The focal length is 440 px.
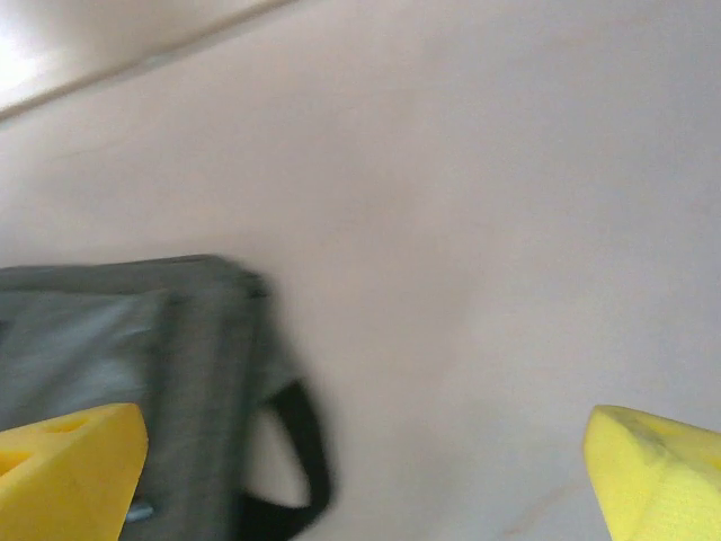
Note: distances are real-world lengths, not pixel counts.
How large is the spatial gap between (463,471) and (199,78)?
366 mm

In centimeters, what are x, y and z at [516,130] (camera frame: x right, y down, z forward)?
(10.2, -9.1, 28.5)

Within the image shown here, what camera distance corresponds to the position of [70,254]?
35.7 cm

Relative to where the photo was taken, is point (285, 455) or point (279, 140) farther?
point (279, 140)

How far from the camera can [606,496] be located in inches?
3.44

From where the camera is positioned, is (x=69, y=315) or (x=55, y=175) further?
(x=55, y=175)

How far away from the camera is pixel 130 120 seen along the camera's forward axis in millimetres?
390

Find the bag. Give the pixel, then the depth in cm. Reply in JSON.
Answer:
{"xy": [114, 339], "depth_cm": 25.7}

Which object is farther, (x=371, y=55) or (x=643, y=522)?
(x=371, y=55)

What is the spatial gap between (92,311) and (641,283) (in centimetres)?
32.2

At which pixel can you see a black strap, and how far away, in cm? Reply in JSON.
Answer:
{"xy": [305, 452], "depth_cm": 25.5}

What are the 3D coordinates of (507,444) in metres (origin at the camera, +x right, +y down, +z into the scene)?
(0.078, 0.091, 0.229)

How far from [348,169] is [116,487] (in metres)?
0.254

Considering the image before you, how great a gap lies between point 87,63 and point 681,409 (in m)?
0.548

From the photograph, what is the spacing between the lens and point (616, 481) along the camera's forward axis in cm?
8.4

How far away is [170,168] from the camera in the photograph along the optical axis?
357 mm

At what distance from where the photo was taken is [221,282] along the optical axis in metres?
0.258

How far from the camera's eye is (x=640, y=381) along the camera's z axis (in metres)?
0.223

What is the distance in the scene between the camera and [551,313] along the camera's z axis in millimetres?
244
